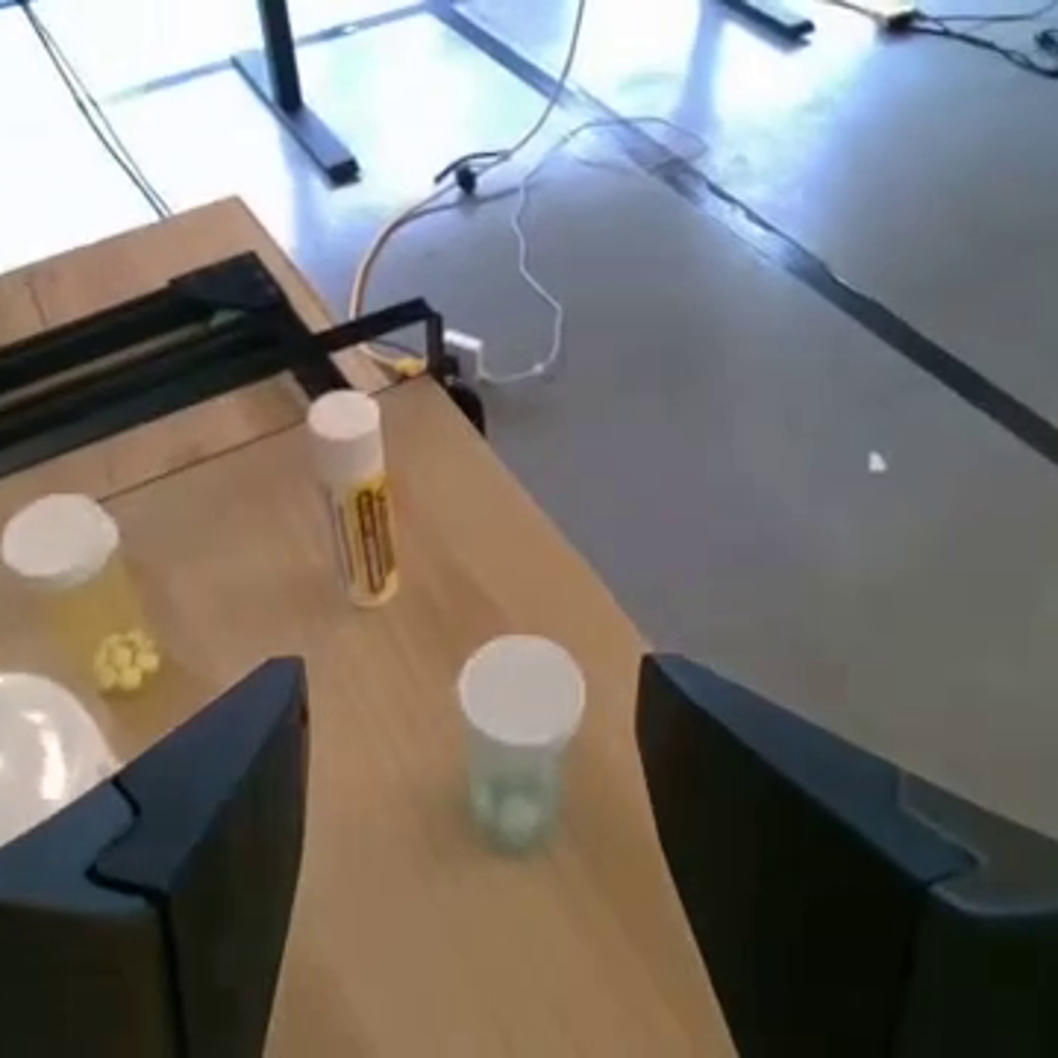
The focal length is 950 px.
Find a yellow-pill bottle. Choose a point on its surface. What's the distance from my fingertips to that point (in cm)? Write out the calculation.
Where the fingertips would meet: pixel (489, 693), depth ≈ 10.9 cm
Yellow-pill bottle: pixel (63, 556), depth ≈ 23.1 cm
Ahead = object depth − fingertip depth = 23.1 − 10.9 = 12.2 cm
Right of the fingertips ≈ -9.2 cm
Down from the fingertips ≈ -1.2 cm
Straight-line distance = √(ahead² + right² + down²) = √(12.2² + (-9.2)² + (-1.2)²) = 15.3 cm
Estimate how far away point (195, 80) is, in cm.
270.2
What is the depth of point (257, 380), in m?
0.582
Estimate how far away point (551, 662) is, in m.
0.200
